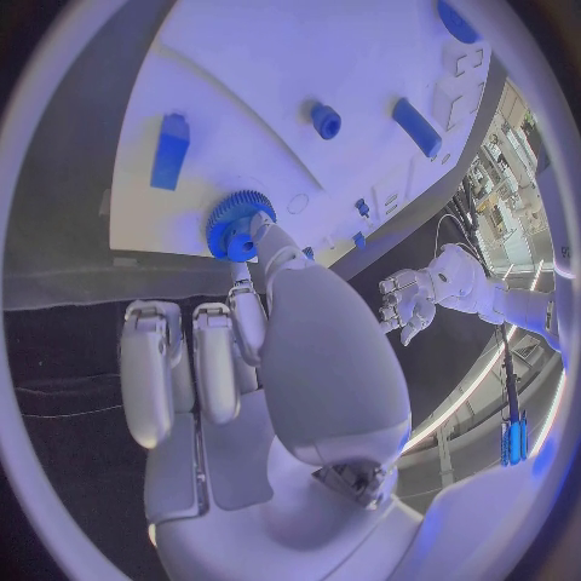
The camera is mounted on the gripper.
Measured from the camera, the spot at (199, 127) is 6 cm away.
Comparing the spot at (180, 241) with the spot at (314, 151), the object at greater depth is the spot at (180, 241).
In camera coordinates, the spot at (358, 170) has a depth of 12 cm.
